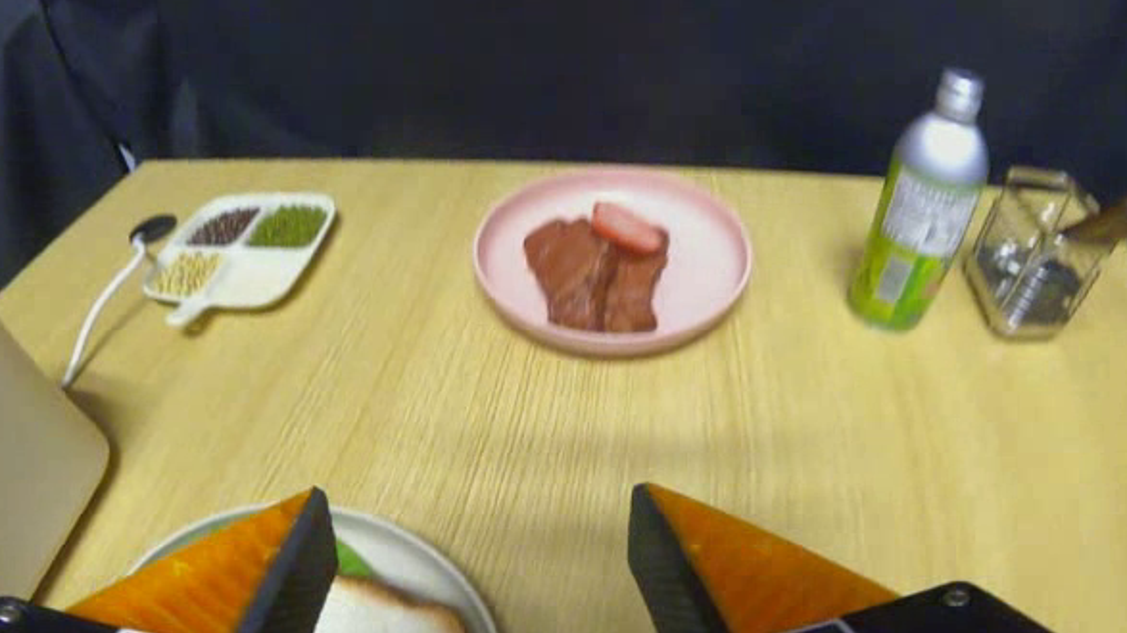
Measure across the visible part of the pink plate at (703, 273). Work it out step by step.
Real span ≈ 20.6 cm
Opposite edges: (475, 261), (751, 261)
Span in the image = 751 - 475 = 276 px
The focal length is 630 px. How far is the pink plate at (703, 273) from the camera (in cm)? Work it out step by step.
Depth = focal length * real span / span in the image = 630 * 20.6 / 276 = 47.0 cm
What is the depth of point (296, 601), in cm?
10.2
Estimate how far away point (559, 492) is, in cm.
31.0
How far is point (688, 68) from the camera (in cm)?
56.7
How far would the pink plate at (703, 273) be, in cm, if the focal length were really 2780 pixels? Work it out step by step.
Depth = focal length * real span / span in the image = 2780 * 20.6 / 276 = 207.5 cm
